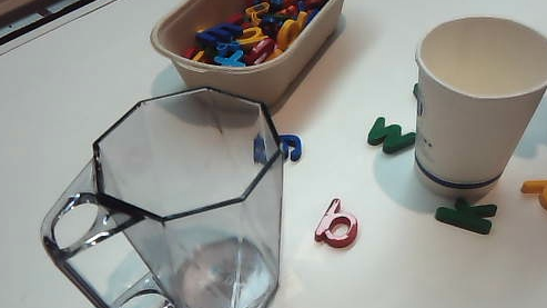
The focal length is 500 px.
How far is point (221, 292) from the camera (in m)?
0.24
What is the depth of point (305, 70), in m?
0.41
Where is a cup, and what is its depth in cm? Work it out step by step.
Pixel: (488, 68)
Endpoints: (420, 74), (523, 132)
Apparent span = √((523 − 420)² + (132 − 74)²) = 118 px
Real span ≈ 6.5 cm
Depth = focal length × real span / apparent span = 500 × 6.5 / 118 = 27.5 cm
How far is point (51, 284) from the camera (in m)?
0.30
